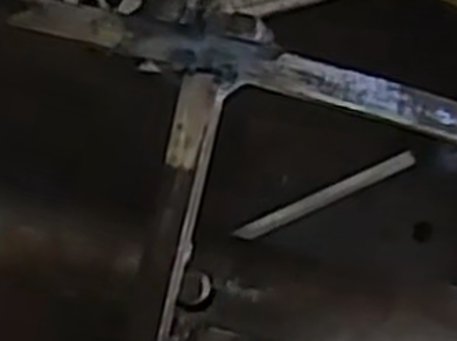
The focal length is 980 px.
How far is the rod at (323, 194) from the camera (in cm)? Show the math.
Edges: (238, 237), (415, 156)
Physical size ≈ 7.1 cm
Size in pixels = √((415 - 238)² + (237 - 156)²) = 195 px
Distance = focal length × physical size / size in pixels = 980 × 7.1 / 195 = 35.7 cm
